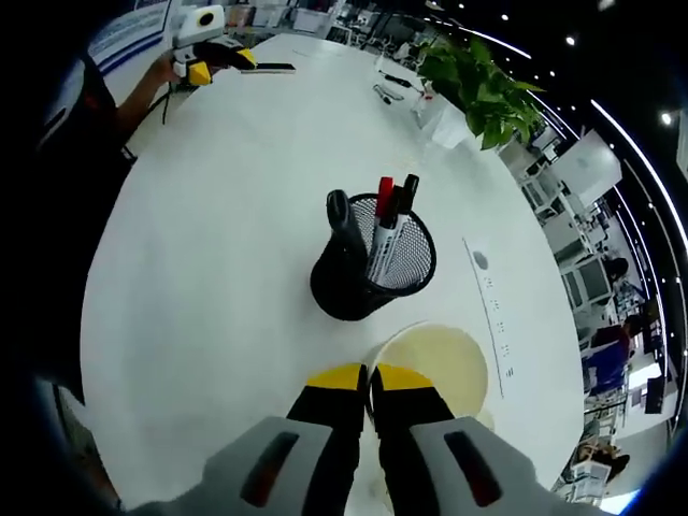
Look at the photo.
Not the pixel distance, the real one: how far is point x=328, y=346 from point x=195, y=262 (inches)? Somewhere around 6 in.
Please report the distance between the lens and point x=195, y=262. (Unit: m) The camera is 0.19 m from point x=195, y=262.
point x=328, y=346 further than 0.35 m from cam no
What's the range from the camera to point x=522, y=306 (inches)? The depth is 15 in.
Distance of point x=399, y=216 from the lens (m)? Maybe 0.18 m.
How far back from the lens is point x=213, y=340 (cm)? 17 cm from the camera.
